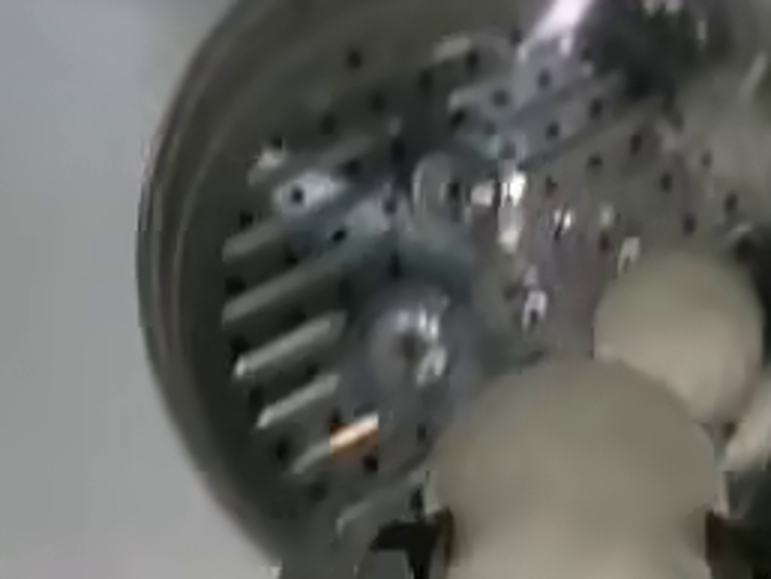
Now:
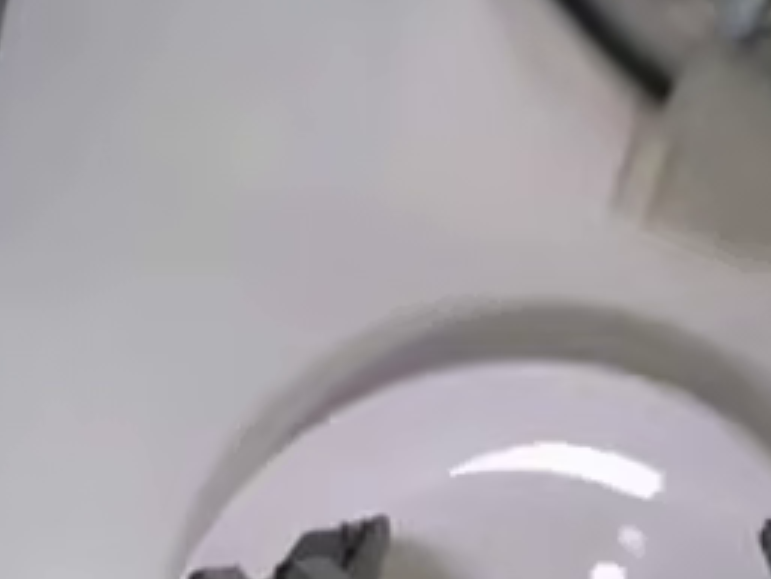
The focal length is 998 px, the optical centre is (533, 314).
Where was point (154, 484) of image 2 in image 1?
out of view
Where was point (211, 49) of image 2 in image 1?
out of view
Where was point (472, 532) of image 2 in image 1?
out of view
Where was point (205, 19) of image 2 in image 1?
out of view
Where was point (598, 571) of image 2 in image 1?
out of view
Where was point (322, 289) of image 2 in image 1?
out of view
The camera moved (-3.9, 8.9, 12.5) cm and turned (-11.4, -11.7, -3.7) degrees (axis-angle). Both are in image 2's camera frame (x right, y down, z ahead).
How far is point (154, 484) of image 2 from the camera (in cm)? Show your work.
Match in image 1: out of view, so can't triangulate
Estimated depth ≈ 42.9 cm
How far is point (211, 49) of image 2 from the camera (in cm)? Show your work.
Match in image 1: out of view, so can't triangulate
Estimated depth ≈ 43.1 cm
